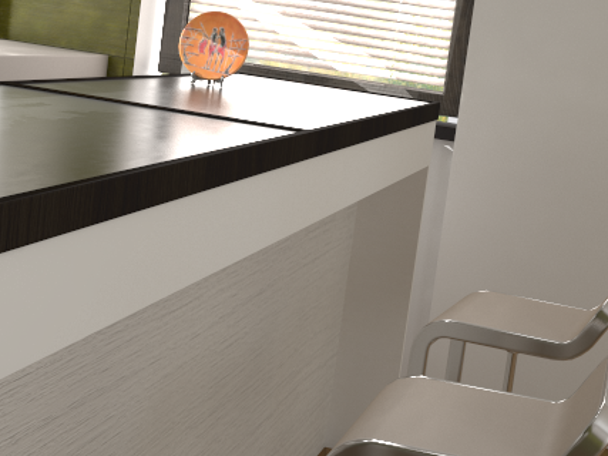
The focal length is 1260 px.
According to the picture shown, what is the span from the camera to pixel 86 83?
2.87 meters

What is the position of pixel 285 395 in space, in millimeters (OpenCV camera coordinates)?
(-47, 449, 3441)

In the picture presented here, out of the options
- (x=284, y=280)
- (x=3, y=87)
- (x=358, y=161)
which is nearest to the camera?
(x=3, y=87)

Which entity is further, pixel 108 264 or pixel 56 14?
pixel 56 14

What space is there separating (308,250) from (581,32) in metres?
1.40

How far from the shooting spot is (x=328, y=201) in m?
2.65

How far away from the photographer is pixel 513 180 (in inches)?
170

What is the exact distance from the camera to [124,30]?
4738 mm

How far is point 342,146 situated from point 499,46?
1754mm

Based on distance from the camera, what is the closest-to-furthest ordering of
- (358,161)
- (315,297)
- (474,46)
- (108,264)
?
1. (108,264)
2. (358,161)
3. (315,297)
4. (474,46)

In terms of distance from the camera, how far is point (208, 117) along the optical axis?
246 cm

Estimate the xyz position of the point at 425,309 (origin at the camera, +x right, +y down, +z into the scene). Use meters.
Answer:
(0.44, 0.30, 4.57)

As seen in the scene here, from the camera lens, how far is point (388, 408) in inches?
82.0

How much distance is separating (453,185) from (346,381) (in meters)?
0.82

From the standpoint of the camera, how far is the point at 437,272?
4.43m

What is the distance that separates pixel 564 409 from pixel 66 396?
82 cm

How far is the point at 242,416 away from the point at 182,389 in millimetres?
492

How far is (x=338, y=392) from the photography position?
158 inches

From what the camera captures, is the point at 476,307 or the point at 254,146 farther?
the point at 476,307

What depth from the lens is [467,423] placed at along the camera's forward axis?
204 cm

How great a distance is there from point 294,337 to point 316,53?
164cm

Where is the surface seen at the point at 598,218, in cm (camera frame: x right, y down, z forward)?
(101, -3, 425)
